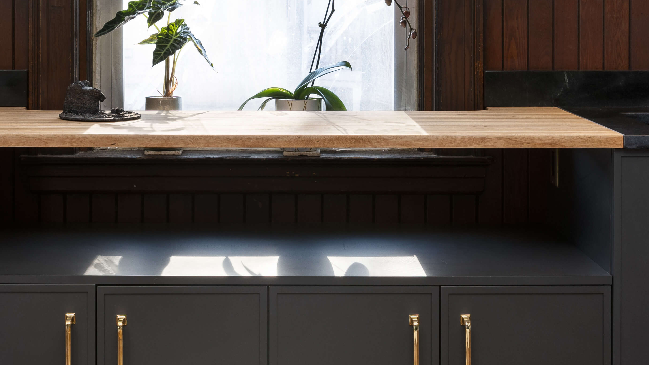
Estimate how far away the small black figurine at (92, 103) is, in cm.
243.0
